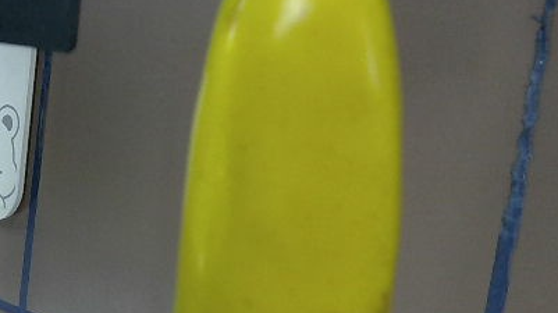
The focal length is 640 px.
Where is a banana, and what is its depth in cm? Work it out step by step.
Pixel: (290, 242)
Edge pixels: (185, 189), (400, 208)
Apparent size = √((400 − 185)² + (208 − 189)²) = 216 px
True size ≈ 3.6 cm
Distance = focal length × true size / apparent size = 640 × 3.6 / 216 = 10.7 cm
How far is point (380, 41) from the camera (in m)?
0.104
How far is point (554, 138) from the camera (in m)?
0.356
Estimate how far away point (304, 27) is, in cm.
10.2
